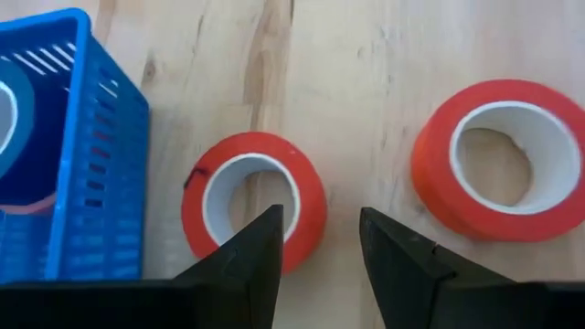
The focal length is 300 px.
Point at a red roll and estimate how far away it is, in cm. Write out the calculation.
Location: (516, 108)
Edges: (498, 80), (498, 239)
Span in pixels = 239 - 80 = 159 px
Physical span ≈ 6.2 cm
Distance = focal length * physical span / span in pixels = 300 * 6.2 / 159 = 11.7 cm
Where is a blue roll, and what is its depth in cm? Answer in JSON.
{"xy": [33, 97], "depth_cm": 12.4}
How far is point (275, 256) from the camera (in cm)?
8.7
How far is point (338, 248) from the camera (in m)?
0.14
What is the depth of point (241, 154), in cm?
13.0
